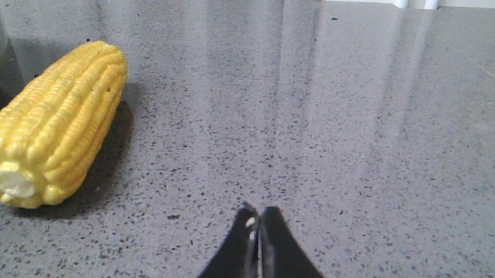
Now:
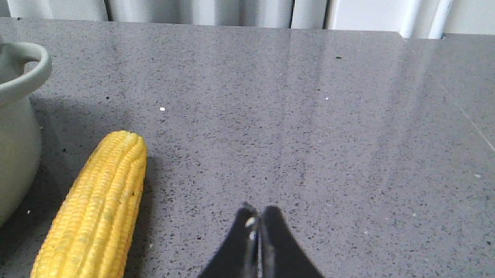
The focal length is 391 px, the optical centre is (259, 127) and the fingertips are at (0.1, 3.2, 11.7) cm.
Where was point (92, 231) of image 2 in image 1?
[55, 103]
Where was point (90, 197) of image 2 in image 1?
[57, 78]
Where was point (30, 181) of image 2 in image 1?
out of view
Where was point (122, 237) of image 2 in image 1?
[92, 120]
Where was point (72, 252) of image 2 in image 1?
[29, 115]
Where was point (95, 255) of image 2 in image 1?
[57, 122]
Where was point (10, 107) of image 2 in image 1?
out of view
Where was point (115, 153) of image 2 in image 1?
[90, 52]
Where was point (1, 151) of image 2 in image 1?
out of view
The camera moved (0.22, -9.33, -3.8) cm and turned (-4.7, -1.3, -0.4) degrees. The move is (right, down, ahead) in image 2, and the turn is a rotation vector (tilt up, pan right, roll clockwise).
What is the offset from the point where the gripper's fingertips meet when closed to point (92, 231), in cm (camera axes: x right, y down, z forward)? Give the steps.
In image 1: (55, 103)
Lens distortion: small
Without the rotation = (55, 103) rotated by (4.7, 1.3, 0.4) degrees = (65, 70)
Disparity in y = 70 - 231 = -161 px
Pixels from centre = 70 - 127 = -57 px
Depth = (focal length * move down - pixels from centre * move ahead) / disparity = (391 * (-9.33) - (-57) * (-3.8)) / (-161) = (-3648.03 - 216.6) / (-161) = -3864.63 / (-161) = 24.0 cm
Right of the camera = (x - centre x) * depth / focal length = (92 - 259) * 24.0 / 391 = -10.3 cm
Down from the camera = (y - centre y) * depth / focal length = (231 - 127) * 24.0 / 391 = 6.4 cm
Offset = (right, down, depth) - fingertips = (-10.3, 6.4, 24.0) - (0.1, 3.2, 11.7) = (-10.4, 3.2, 12.3) cm
Would closing now pinch that exact spot? no
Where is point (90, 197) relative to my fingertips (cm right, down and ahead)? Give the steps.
In image 1: (57, 78)
Lens distortion: small
Without the rotation = (57, 78) rotated by (4.7, 1.3, 0.4) degrees = (66, 44)
Disparity in y = 44 - 197 = -153 px
Pixels from centre = 44 - 127 = -83 px
Depth = (focal length * move down - pixels from centre * move ahead) / disparity = (391 * (-9.33) - (-83) * (-3.8)) / (-153) = (-3648.03 - 315.4) / (-153) = -3963.43 / (-153) = 25.9 cm
Right of the camera = (x - centre x) * depth / focal length = (90 - 259) * 25.9 / 391 = -11.2 cm
Down from the camera = (y - centre y) * depth / focal length = (197 - 127) * 25.9 / 391 = 4.6 cm
Offset = (right, down, depth) - fingertips = (-11.2, 4.6, 25.9) - (0.1, 3.2, 11.7) = (-11.3, 1.4, 14.2) cm
Would closing now pinch that exact spot? no
